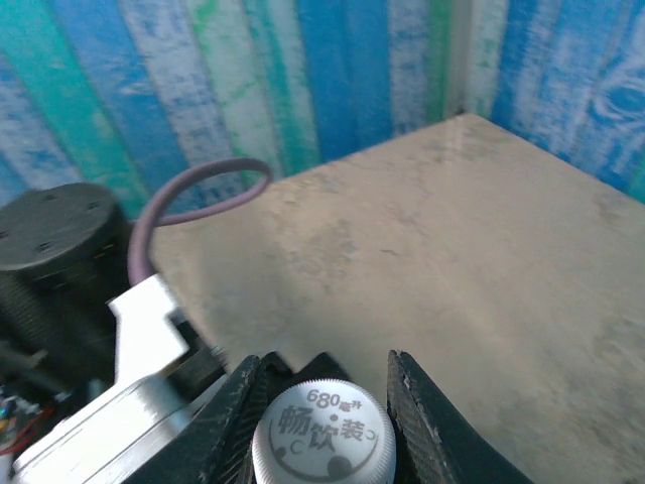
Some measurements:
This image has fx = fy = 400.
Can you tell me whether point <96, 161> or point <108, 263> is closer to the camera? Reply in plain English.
Point <108, 263> is the nearer one.

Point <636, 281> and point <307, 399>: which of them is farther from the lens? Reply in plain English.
point <636, 281>

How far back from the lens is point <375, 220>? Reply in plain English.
Looks like 59.2cm.

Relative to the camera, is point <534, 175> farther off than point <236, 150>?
No

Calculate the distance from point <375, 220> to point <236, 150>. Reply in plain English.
Estimated: 29.4cm.

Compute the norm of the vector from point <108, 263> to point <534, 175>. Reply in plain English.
I'd say 62.2cm.

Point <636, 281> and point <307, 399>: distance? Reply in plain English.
Approximately 51.8cm.

